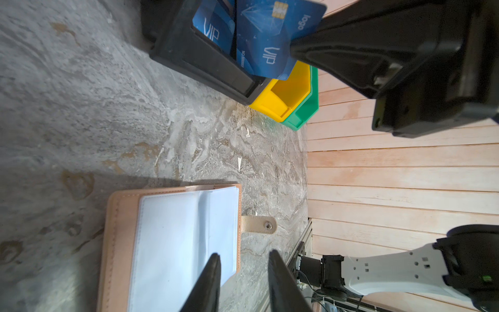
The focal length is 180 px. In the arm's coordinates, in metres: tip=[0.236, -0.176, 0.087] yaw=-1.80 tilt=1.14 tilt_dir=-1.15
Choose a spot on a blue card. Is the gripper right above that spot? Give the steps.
Blue card: at (267, 38)
Going straight down, the gripper lands at: (166, 243)
Error right in the picture ≈ 0.031 m
Error up in the picture ≈ 0.143 m
Picture right, in the arm's axes = (cos(yaw), sin(yaw)) = (cos(-1.80), sin(-1.80)) = (-0.227, -0.974)
Picture up, in the arm's axes = (-sin(yaw), cos(yaw)) = (0.974, -0.227)
Move = error right × picture right + error up × picture up = 0.031 × (-0.227, -0.974) + 0.143 × (0.974, -0.227) = (0.132, -0.063) m
New position = tip + move = (0.236, -0.176) + (0.132, -0.063) = (0.368, -0.239) m
Length of the move = √(0.132² + (-0.063)²) = 0.146 m
Lined up (within 0.02 m)? 0.146 ≥ 0.02, so no
